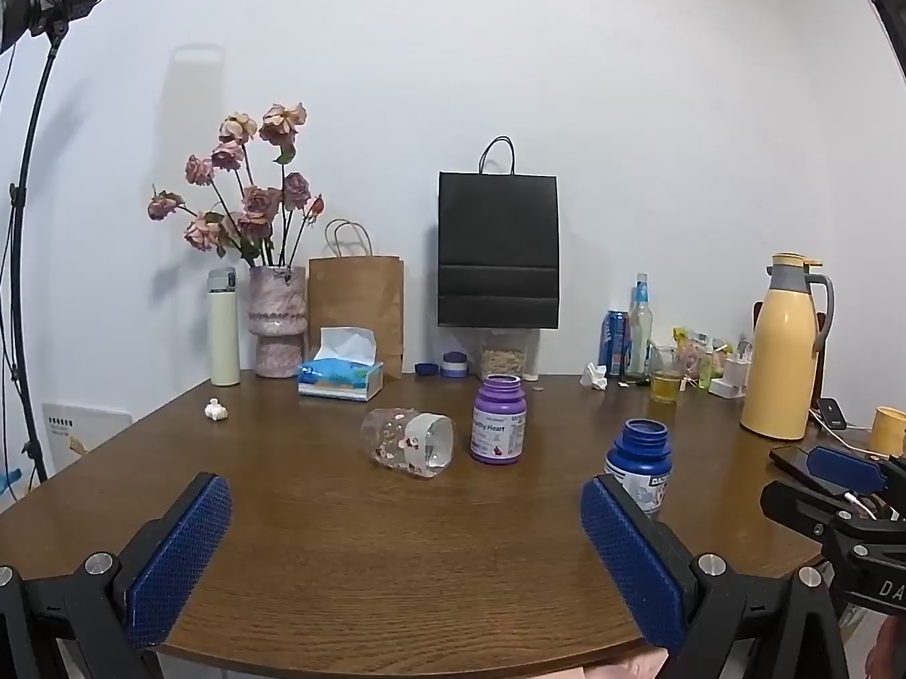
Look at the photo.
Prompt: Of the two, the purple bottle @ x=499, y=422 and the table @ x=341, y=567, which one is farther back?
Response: I think the purple bottle.

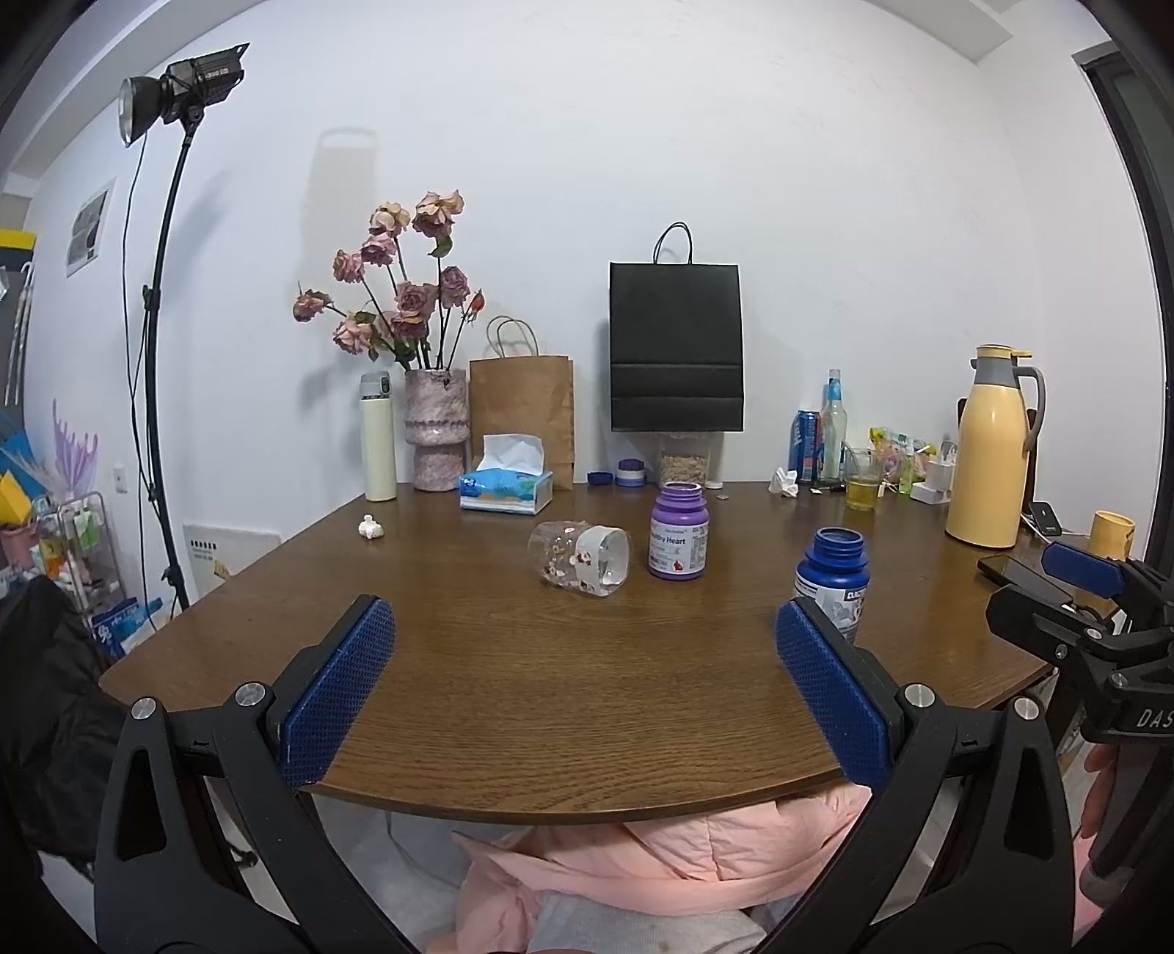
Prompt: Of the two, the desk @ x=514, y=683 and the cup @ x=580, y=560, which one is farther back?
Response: I think the cup.

